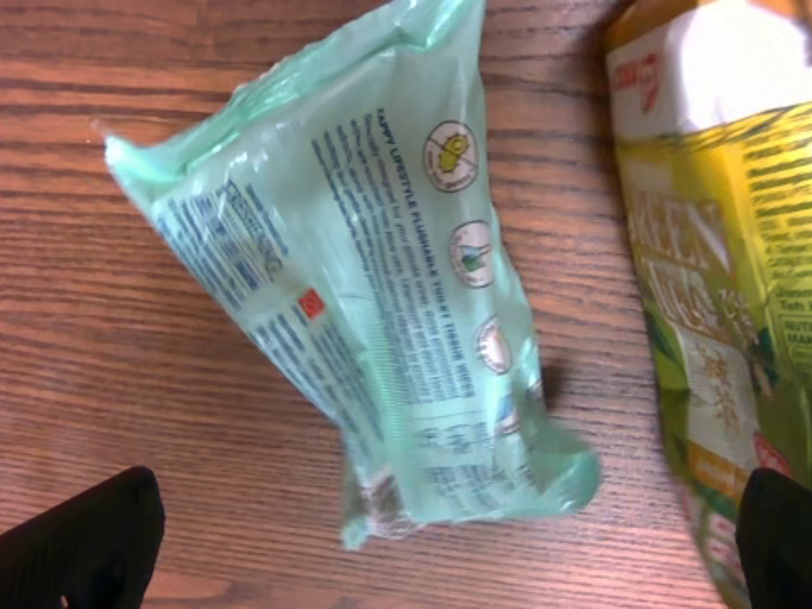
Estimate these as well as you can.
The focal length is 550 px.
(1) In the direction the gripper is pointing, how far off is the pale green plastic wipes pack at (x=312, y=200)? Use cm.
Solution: About 4cm, forward only.
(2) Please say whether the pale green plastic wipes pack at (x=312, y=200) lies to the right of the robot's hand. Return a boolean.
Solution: false
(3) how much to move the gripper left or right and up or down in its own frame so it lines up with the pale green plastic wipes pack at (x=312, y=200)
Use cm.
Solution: You'd move 2cm to the left and 4cm up.
